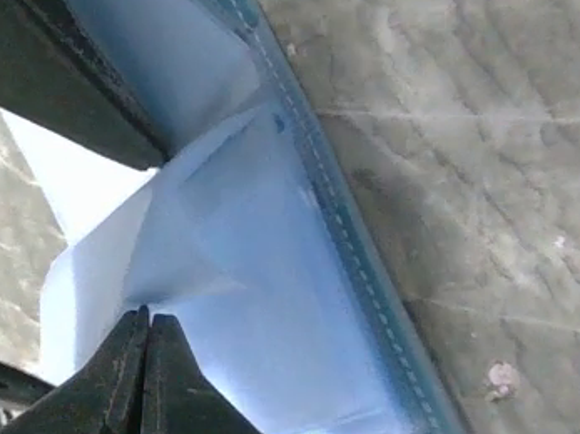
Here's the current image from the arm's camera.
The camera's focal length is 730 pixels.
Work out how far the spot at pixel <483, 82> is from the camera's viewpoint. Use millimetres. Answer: Around 128 millimetres.
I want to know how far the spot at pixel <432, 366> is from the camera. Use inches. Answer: Around 5.7 inches.
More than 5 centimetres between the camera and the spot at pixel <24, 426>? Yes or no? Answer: Yes.
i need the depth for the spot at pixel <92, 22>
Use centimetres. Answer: Around 16.2 centimetres.
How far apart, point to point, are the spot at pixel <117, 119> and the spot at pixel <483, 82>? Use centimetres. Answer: Around 7.7 centimetres.
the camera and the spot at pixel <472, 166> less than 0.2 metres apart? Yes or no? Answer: Yes.
